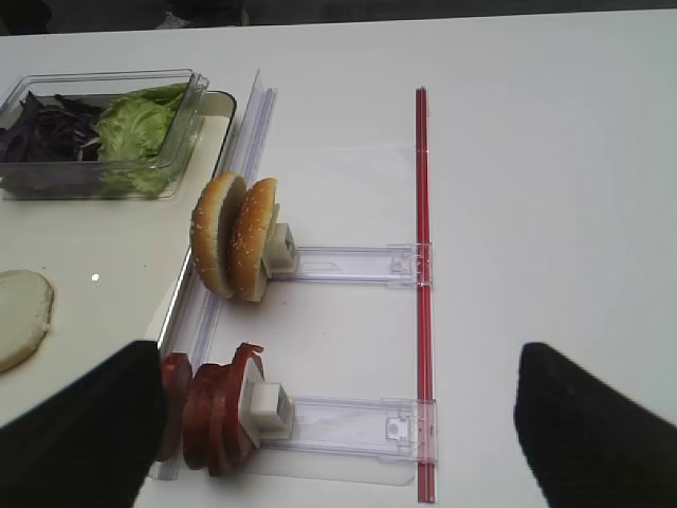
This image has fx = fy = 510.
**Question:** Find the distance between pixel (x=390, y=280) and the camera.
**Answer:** 406mm.

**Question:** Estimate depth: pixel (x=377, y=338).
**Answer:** 377mm.

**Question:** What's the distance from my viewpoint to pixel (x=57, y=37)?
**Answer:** 681mm.

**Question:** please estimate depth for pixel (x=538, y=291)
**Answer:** 389mm.

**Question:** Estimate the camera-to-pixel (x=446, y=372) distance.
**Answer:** 356mm.

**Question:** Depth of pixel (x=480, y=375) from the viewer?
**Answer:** 353mm.

